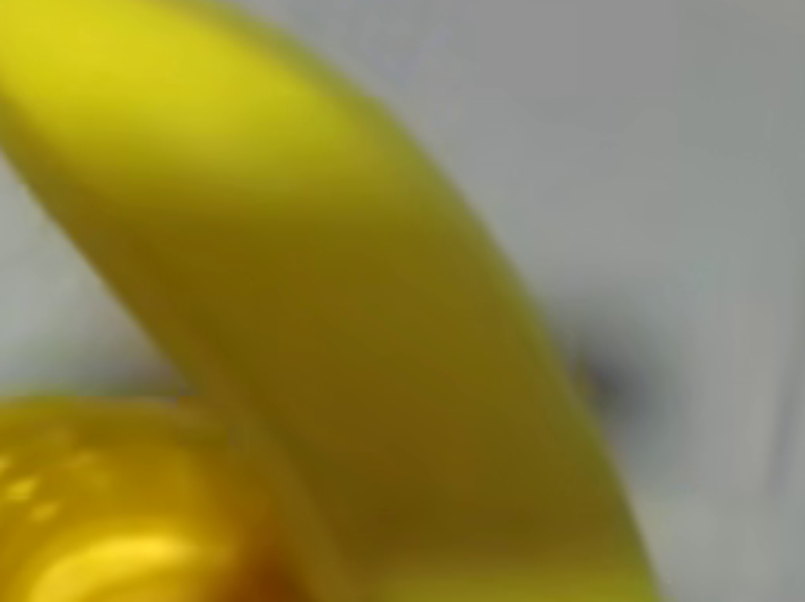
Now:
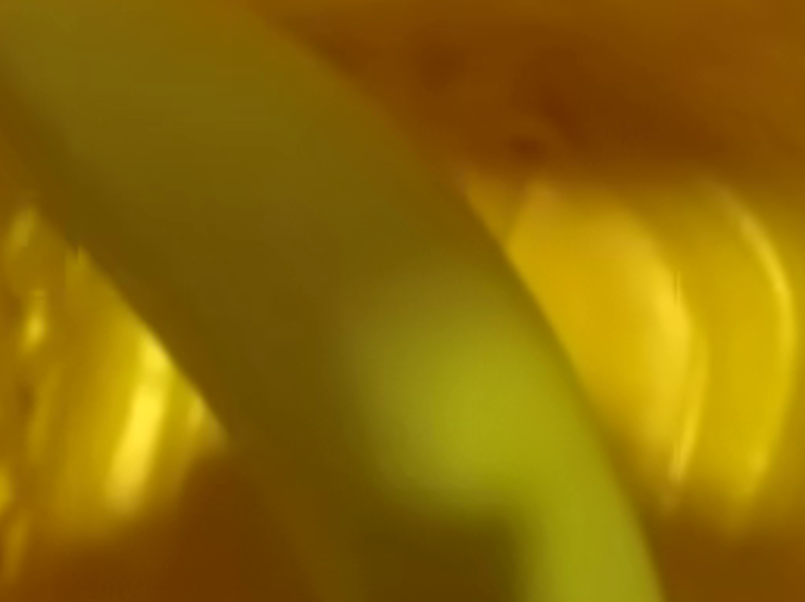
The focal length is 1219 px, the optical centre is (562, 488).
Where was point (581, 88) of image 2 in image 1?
[272, 562]
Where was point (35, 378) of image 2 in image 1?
out of view
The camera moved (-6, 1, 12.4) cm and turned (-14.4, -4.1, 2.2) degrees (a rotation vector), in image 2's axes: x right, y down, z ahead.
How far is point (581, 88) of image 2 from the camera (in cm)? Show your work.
Same point in image 1: (272, 562)
Lens distortion: too large to triangulate
Depth by eye ≈ 20.2 cm
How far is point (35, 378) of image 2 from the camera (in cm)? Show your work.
Same point in image 1: out of view, so can't triangulate
Depth by eye ≈ 17.9 cm
